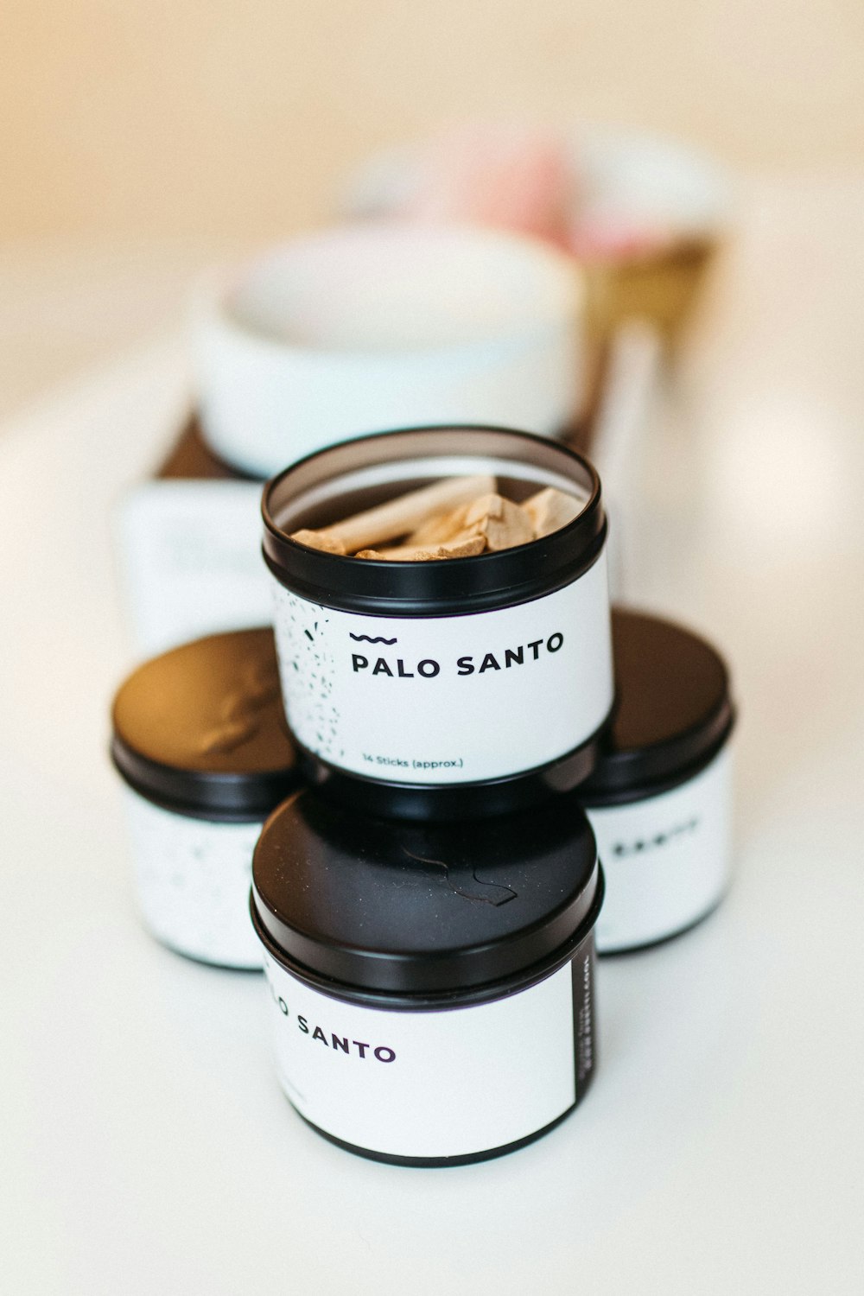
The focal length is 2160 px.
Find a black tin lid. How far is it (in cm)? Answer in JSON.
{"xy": [422, 893], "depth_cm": 45.7}
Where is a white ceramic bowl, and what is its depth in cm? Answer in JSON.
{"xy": [388, 339], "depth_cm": 66.8}
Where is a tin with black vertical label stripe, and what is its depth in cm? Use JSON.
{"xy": [430, 976], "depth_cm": 44.2}
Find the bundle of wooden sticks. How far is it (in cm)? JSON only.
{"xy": [447, 524], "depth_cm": 49.4}
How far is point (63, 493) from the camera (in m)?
0.78
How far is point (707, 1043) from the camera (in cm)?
49.5
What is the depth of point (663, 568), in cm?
70.0
